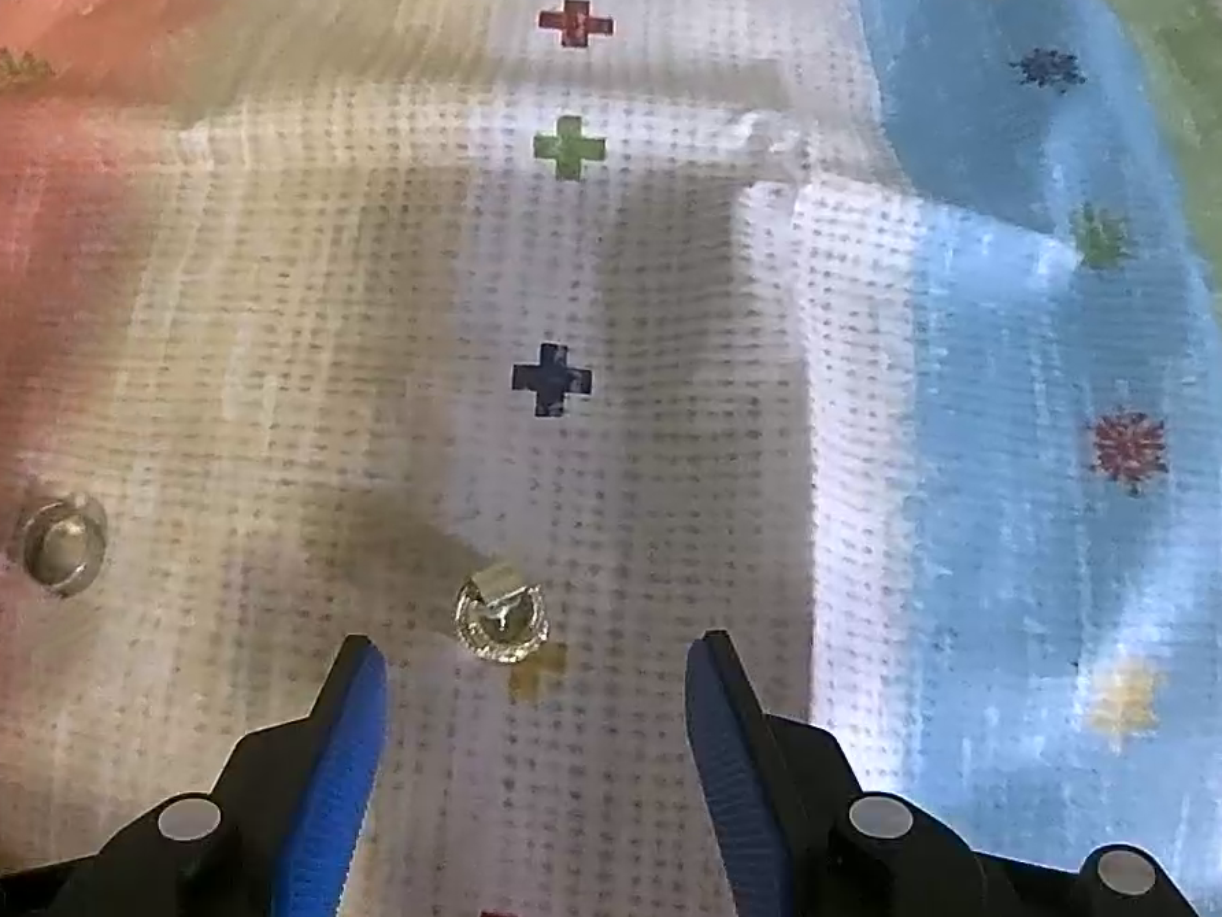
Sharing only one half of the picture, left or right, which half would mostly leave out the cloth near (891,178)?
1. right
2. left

2. left

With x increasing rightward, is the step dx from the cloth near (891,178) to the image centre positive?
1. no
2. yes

1. no

